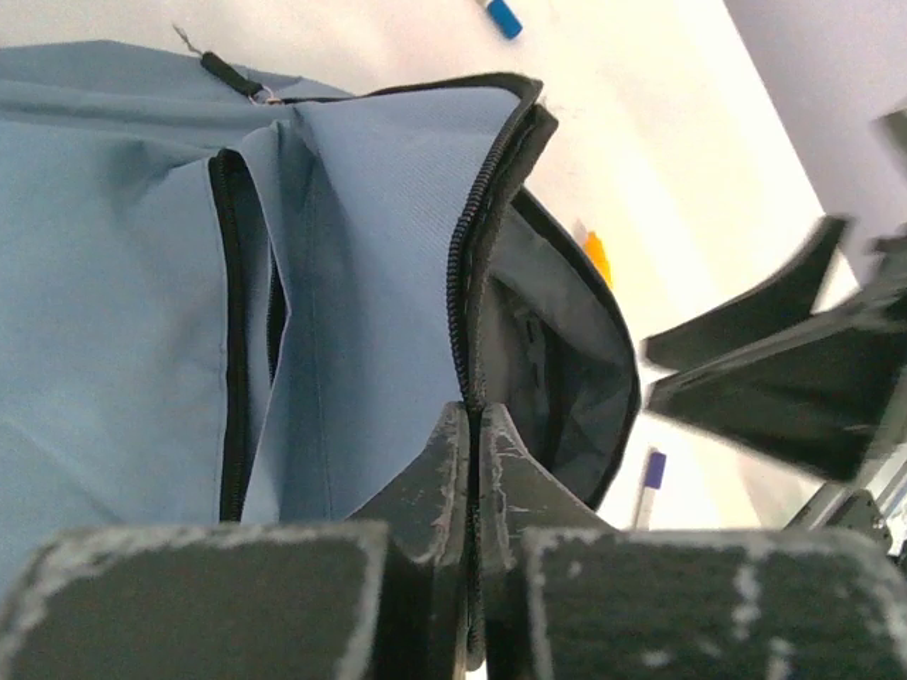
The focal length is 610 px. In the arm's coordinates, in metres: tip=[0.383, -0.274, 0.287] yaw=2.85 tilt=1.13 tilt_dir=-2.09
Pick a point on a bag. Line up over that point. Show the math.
Bag: pixel (207, 275)
Spot straight below the gripper: (327, 439)
Error right in the picture ≈ -0.061 m
Error up in the picture ≈ 0.086 m
Picture right, in the arm's axes = (cos(yaw), sin(yaw)) = (cos(2.85), sin(2.85)) = (-0.958, 0.287)
Picture up, in the arm's axes = (-sin(yaw), cos(yaw)) = (-0.287, -0.958)
Move = error right × picture right + error up × picture up = -0.061 × (-0.958, 0.287) + 0.086 × (-0.287, -0.958) = (0.034, -0.100) m
Target = tip + move = (0.383, -0.274) + (0.034, -0.100) = (0.417, -0.374) m
Length of the move = √(0.034² + (-0.100)²) = 0.106 m
Lined up to begin with (within 0.02 m)? 0.106 ≥ 0.02, so no
